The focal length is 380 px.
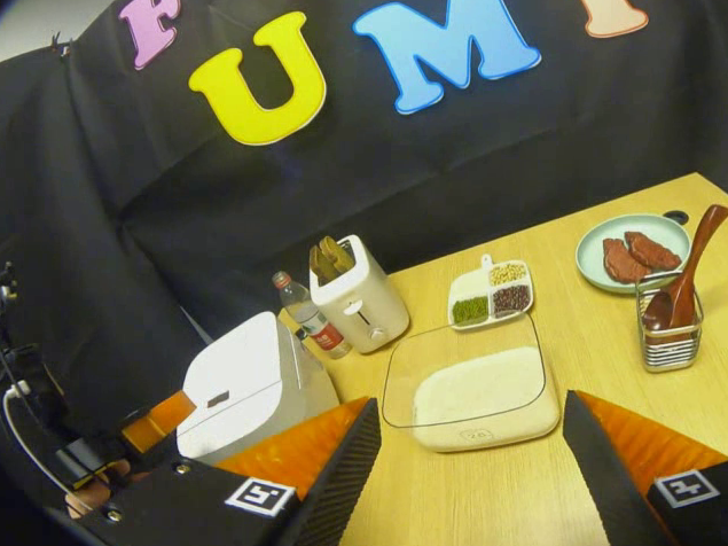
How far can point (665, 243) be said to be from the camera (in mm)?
440

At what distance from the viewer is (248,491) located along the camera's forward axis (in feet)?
0.261

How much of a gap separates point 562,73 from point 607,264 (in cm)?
48.0

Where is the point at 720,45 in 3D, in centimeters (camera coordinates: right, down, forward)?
(71.3, -56.9, 34.0)

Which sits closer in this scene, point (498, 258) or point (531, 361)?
point (531, 361)

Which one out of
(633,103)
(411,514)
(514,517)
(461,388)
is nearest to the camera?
(514,517)

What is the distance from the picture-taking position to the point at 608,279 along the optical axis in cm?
48.1

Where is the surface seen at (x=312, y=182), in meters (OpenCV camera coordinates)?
(-0.126, -0.229, 0.824)

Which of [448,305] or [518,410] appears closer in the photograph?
[518,410]

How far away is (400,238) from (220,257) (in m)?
0.502

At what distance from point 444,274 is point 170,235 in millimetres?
763

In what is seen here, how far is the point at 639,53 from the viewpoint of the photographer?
48.5 centimetres

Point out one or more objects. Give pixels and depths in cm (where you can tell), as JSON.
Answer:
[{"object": "wire chopstick holder", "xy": [671, 340]}, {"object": "white toaster", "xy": [358, 295], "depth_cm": 61.5}, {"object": "bottle", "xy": [310, 313], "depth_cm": 66.8}, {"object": "wooden spoon", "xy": [690, 271], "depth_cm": 28.1}, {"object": "cooker", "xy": [252, 384]}]

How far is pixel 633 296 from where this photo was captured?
1.409 feet

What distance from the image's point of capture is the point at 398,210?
2.748ft

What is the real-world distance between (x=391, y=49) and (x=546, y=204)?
536 millimetres

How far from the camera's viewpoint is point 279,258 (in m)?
0.950

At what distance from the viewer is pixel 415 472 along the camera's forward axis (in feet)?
1.394
